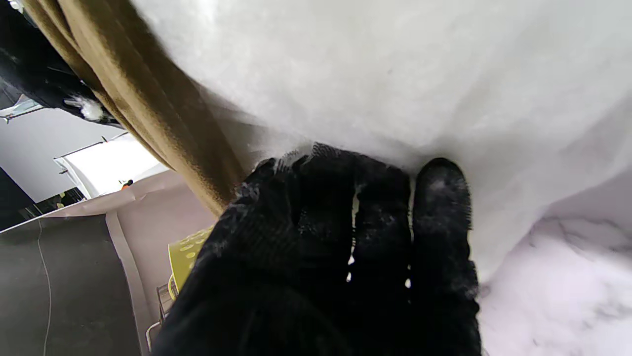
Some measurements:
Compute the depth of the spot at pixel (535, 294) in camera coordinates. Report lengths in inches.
Maybe 6.0 in.
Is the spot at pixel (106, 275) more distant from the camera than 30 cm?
yes
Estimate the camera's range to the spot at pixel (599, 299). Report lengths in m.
0.125 m.
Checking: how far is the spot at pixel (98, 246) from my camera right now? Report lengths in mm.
It's roughly 752 mm from the lens.
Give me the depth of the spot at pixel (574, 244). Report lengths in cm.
That's 12.3 cm.
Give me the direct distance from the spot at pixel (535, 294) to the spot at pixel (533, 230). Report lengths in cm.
They're about 4.5 cm apart.
